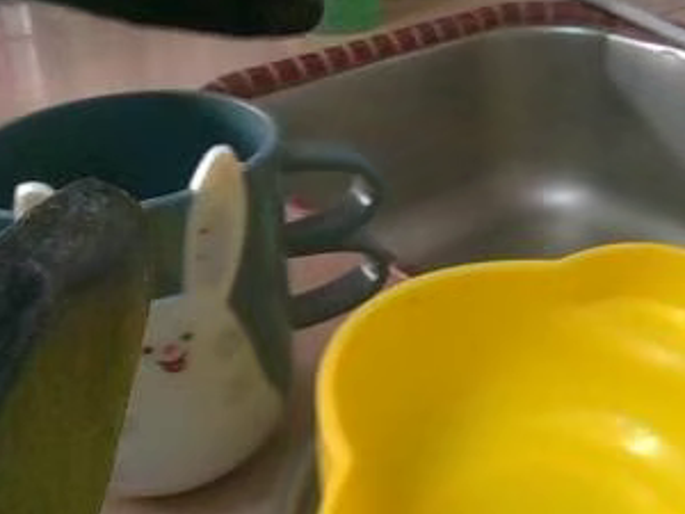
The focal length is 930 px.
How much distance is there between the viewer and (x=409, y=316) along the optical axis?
0.728ft

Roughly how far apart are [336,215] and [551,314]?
66mm

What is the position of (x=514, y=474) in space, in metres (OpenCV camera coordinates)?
(0.043, 0.053, 0.227)

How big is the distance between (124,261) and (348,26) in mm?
564

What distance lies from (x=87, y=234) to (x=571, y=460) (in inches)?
6.82

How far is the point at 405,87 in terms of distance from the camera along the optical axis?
0.634m

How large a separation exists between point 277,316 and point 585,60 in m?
0.475

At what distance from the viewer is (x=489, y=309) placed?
0.767 feet

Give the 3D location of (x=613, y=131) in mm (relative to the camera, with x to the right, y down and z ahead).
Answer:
(200, -93, 658)

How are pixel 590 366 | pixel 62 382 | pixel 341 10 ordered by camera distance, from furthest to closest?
pixel 341 10, pixel 590 366, pixel 62 382

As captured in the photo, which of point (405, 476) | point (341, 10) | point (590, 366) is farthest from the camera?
point (341, 10)

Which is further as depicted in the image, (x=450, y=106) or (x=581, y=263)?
(x=450, y=106)

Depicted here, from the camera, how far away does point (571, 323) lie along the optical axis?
0.786ft

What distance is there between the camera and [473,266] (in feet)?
0.761

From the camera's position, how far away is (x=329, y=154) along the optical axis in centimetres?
25.5

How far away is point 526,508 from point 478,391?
30 millimetres

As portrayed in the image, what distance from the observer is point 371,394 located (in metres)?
0.208

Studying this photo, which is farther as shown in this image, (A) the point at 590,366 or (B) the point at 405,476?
(A) the point at 590,366

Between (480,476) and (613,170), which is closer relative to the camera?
(480,476)

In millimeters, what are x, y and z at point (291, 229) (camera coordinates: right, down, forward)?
(-14, -8, 257)

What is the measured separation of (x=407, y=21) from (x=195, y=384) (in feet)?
1.549

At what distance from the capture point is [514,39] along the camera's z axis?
2.162 feet

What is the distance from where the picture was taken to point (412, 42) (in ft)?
2.074
